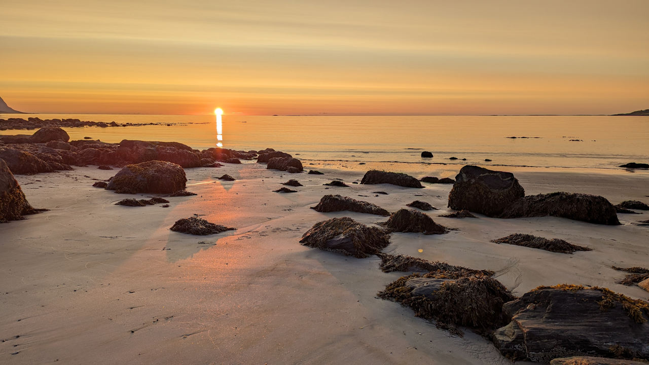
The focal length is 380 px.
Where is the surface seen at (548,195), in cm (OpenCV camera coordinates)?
(578, 33, 994)

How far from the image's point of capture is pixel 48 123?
256 feet

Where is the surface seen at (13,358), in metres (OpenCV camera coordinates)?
(-2.86, 1.62, 3.54)

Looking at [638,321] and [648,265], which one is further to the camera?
[648,265]

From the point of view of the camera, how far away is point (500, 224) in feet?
29.9

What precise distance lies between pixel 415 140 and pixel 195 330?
49.1 metres

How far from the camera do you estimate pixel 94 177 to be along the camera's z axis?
50.0ft

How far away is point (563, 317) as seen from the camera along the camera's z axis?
3725 mm

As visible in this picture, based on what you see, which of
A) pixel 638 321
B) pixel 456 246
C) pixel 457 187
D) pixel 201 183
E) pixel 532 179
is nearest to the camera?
pixel 638 321

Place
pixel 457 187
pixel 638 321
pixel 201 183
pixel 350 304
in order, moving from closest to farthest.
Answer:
pixel 638 321
pixel 350 304
pixel 457 187
pixel 201 183

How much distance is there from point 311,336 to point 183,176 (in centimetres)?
1014

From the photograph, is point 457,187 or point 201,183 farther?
point 201,183

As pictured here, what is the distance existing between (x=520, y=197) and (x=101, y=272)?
9740mm

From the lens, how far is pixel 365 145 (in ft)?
146

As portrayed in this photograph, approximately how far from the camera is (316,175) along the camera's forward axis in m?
19.2

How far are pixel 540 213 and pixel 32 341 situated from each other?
10.1m

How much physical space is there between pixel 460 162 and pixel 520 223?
2097 cm

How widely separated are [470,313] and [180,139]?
52.8 meters

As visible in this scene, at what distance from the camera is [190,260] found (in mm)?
6117

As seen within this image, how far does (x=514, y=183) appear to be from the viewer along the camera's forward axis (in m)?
10.4

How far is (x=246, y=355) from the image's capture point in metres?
3.69

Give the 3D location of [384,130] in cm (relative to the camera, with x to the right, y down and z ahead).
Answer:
(1195, -1034, 7656)
